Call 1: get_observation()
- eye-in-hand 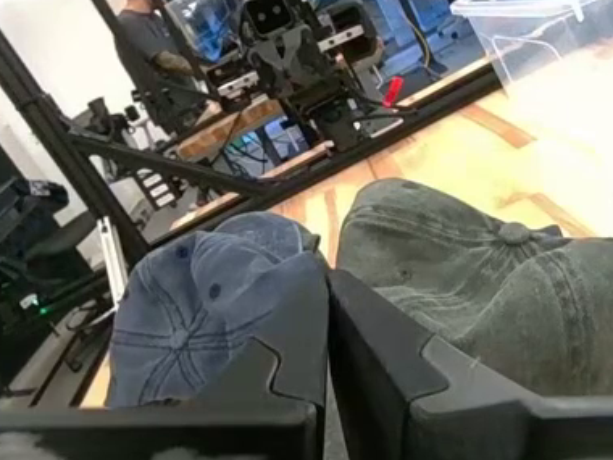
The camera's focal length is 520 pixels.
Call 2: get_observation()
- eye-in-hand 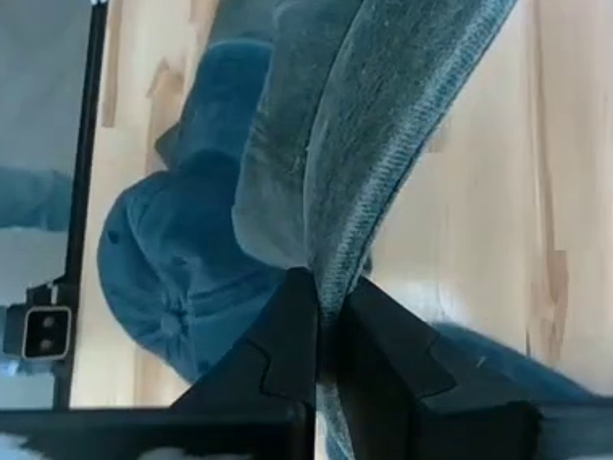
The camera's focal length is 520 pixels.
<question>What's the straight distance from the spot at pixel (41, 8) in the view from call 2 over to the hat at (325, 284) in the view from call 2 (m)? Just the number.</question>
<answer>2.042</answer>
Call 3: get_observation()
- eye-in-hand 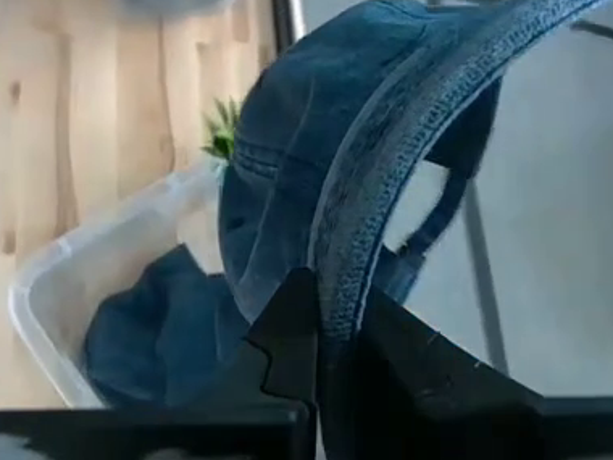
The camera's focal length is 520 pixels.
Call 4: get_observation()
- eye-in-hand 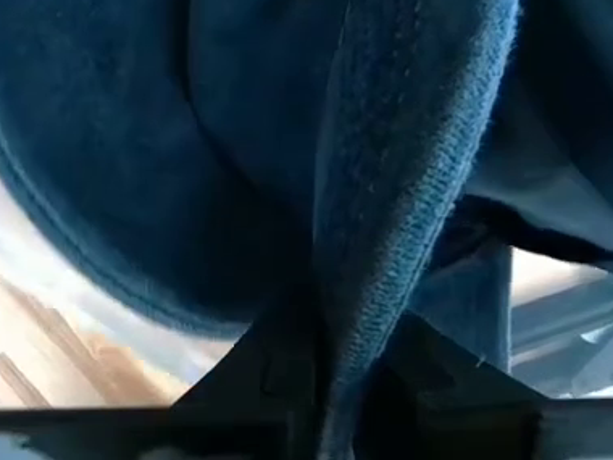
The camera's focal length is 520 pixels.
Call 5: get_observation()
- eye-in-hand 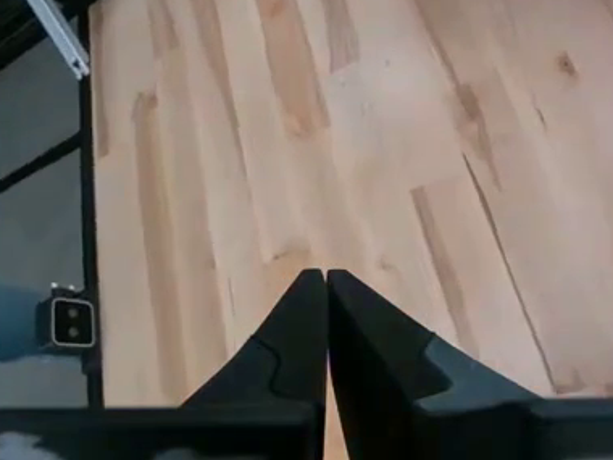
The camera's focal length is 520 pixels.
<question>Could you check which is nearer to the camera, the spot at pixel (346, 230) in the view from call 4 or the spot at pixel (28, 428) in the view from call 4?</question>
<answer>spot at pixel (28, 428) in the view from call 4</answer>
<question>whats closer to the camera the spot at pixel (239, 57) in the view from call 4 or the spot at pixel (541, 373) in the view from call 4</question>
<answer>spot at pixel (239, 57) in the view from call 4</answer>
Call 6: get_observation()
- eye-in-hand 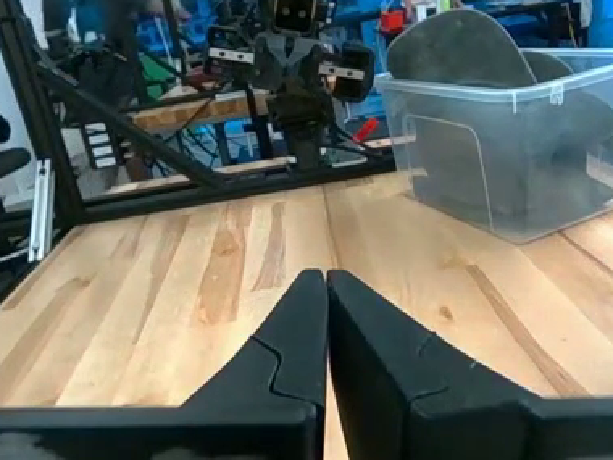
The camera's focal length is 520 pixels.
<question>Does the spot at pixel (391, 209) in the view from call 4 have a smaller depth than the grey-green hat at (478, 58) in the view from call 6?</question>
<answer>Yes</answer>
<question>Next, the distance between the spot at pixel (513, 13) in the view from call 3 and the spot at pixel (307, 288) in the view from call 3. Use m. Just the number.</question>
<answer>0.057</answer>
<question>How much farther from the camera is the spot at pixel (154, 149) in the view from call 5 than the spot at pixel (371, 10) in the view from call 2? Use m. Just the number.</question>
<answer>0.431</answer>
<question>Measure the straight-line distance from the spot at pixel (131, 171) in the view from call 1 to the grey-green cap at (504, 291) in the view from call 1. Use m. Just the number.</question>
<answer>0.619</answer>
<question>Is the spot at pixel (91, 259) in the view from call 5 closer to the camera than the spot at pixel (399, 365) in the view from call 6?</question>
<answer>No</answer>
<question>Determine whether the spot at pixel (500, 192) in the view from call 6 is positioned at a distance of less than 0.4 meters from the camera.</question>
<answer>No</answer>
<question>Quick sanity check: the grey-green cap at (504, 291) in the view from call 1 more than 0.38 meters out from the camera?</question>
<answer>No</answer>
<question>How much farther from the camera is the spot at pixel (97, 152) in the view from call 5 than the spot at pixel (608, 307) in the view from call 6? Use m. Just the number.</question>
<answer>0.172</answer>
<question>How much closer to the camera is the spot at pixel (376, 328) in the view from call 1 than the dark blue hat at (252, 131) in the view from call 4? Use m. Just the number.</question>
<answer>0.131</answer>
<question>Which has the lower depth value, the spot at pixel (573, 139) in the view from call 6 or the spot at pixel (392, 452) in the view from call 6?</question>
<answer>spot at pixel (392, 452) in the view from call 6</answer>
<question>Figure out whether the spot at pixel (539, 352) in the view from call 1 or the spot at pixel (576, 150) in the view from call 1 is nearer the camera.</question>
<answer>spot at pixel (539, 352) in the view from call 1</answer>
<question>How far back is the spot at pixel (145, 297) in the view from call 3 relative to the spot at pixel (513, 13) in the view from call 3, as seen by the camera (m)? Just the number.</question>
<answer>0.368</answer>
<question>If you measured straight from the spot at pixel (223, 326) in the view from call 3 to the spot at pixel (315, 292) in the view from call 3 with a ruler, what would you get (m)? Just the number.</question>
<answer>0.338</answer>
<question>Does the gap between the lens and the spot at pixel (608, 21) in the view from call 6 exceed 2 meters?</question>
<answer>Yes</answer>
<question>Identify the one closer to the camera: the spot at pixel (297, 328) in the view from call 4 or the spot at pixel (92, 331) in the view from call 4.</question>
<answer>spot at pixel (297, 328) in the view from call 4</answer>
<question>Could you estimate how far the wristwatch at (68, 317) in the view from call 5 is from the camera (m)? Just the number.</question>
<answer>0.470</answer>
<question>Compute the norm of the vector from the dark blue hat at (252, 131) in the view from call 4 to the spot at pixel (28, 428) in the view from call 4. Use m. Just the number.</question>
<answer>0.185</answer>
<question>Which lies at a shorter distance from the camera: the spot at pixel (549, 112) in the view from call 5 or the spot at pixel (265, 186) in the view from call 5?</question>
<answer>spot at pixel (549, 112) in the view from call 5</answer>
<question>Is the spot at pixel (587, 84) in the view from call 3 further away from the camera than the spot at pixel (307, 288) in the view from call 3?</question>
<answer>Yes</answer>
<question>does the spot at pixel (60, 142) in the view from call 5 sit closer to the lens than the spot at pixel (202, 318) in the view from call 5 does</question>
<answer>No</answer>
